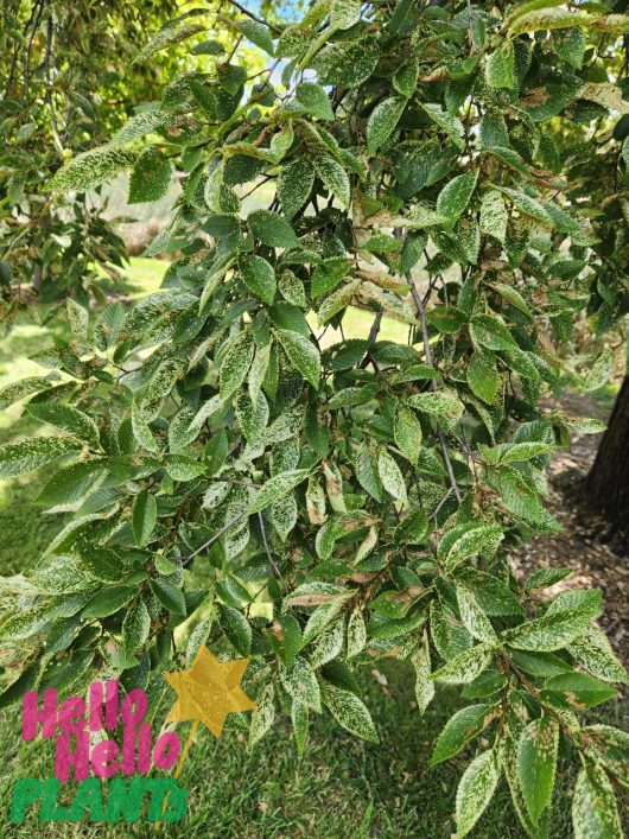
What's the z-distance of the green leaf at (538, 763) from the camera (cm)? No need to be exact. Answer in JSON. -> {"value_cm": 43}
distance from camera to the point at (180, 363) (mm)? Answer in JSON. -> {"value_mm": 604}
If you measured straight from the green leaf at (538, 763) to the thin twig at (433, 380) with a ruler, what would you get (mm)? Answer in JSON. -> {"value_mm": 282}
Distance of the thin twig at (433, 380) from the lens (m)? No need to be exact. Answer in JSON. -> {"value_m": 0.60}
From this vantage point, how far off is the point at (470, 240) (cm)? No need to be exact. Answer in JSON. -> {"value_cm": 56}
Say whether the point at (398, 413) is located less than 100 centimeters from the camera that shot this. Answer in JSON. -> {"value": true}
